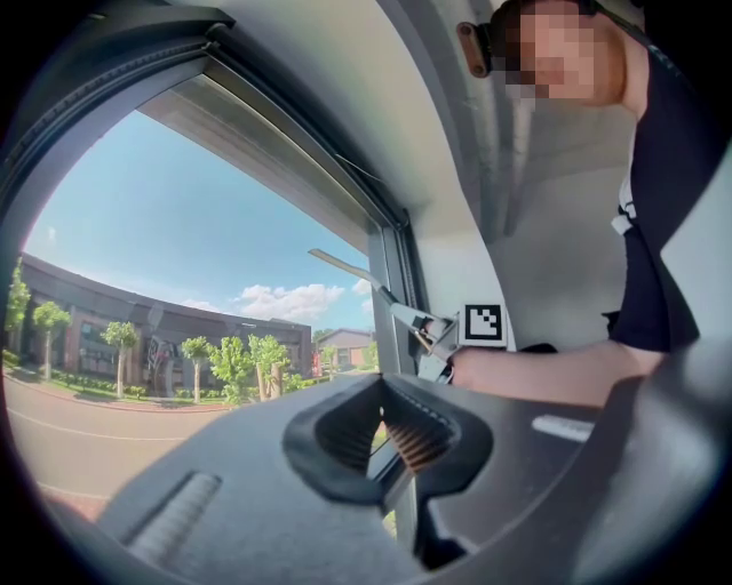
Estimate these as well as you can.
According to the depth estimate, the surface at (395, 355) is 55.7 centimeters from the camera.
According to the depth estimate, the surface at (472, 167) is 67.5 centimeters from the camera.
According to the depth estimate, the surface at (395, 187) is 60.4 centimeters from the camera.
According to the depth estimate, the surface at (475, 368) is 22.0 centimeters from the camera.
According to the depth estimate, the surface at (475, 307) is 23.5 centimeters from the camera.
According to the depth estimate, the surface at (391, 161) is 49.7 centimeters from the camera.
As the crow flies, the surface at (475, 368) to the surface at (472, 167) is 92.7 centimeters.
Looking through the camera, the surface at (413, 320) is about 28.5 centimeters away.
